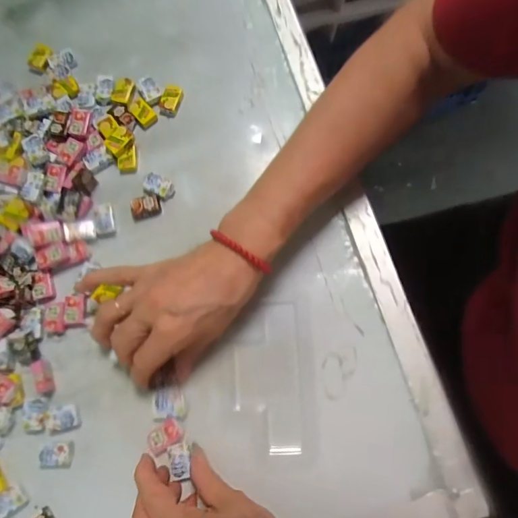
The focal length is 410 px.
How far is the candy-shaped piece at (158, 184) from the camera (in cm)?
37.1
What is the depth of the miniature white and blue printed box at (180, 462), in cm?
31.5
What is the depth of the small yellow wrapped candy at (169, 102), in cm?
38.9
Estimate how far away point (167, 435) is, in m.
0.319
